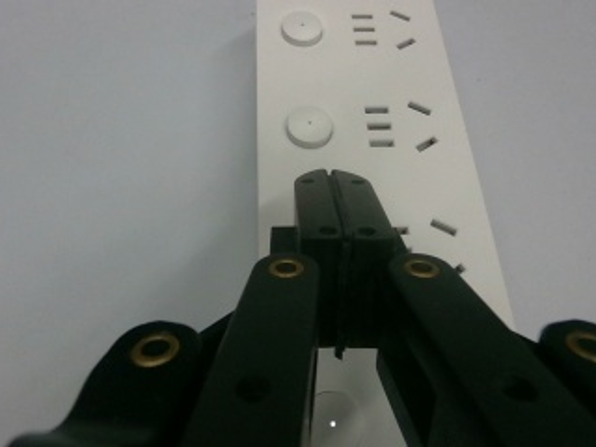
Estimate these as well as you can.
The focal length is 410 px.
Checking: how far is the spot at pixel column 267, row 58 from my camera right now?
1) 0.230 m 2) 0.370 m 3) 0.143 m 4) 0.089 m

3)

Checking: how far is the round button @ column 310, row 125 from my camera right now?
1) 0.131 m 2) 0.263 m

1)

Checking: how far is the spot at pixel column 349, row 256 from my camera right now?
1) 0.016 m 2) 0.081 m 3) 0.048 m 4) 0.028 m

2)

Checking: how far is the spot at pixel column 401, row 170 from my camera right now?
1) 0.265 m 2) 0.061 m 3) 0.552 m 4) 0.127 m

4)

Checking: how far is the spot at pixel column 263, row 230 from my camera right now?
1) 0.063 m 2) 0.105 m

2)

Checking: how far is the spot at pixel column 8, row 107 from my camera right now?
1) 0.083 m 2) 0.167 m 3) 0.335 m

2)

